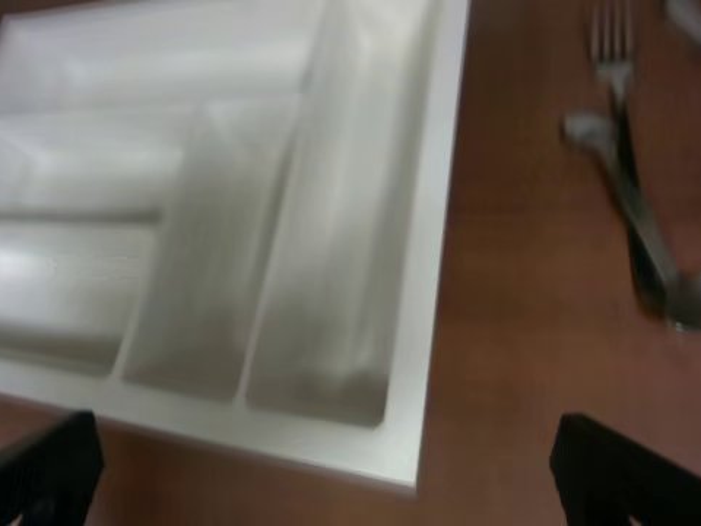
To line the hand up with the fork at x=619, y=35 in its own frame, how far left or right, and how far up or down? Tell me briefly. It's 19.6 centimetres to the right and 7.8 centimetres up.
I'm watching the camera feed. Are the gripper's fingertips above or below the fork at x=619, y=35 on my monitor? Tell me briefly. The gripper's fingertips appear below the fork at x=619, y=35 in the photo.
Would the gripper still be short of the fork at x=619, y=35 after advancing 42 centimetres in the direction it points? nope
